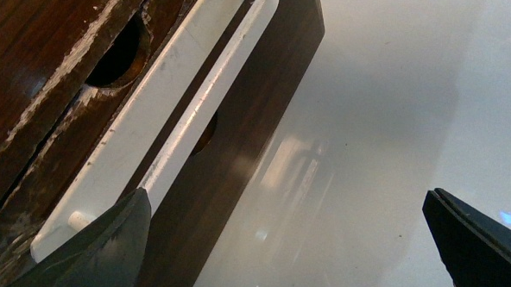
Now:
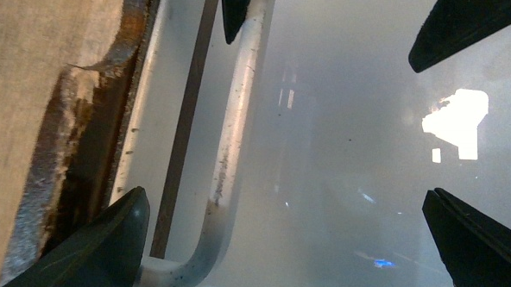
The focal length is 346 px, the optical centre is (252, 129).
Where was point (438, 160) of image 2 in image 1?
out of view
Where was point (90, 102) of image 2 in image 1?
moved
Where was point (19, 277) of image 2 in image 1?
on the gripper
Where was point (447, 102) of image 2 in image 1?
out of view
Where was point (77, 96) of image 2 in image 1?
moved
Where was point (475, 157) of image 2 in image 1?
out of view
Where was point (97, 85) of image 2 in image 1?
moved
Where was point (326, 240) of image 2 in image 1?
out of view
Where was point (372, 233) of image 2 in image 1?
out of view
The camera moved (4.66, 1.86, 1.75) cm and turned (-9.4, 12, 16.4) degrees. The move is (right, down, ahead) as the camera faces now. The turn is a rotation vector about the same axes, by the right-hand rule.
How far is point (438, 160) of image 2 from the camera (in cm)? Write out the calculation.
Same point in image 1: out of view, so can't triangulate
Depth by eye ≈ 24.4 cm
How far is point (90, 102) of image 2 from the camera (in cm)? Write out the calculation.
Same point in image 1: it moved, so can't triangulate
Depth by eye ≈ 9.0 cm
